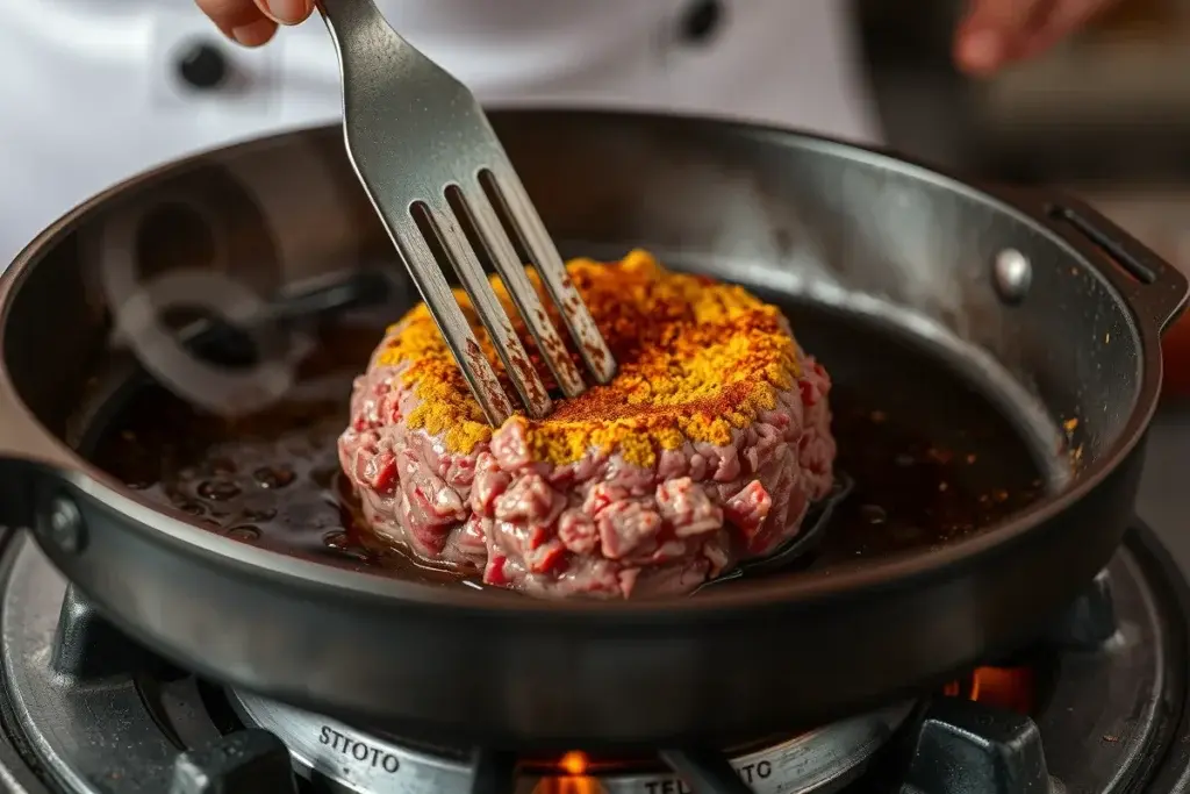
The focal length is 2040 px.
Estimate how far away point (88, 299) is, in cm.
56.9
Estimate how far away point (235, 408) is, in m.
0.579
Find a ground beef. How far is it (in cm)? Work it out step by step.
Position in the image: (589, 491)
Edge pixels: (350, 480), (829, 491)
Apparent size = sqrt((829 - 350)**2 + (491 - 480)**2) = 479 px
True size ~ 11.5 cm
Depth = focal length * true size / apparent size = 2040 * 11.5 / 479 = 49.0 cm
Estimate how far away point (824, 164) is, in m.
0.629
